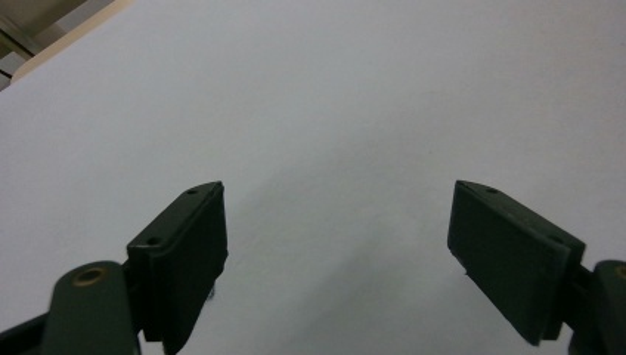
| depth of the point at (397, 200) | 14.3 centimetres |
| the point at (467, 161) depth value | 14.3 centimetres |
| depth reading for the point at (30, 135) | 25.8 centimetres |
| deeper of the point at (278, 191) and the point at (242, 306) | the point at (278, 191) |
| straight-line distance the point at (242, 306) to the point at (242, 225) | 3.8 centimetres |
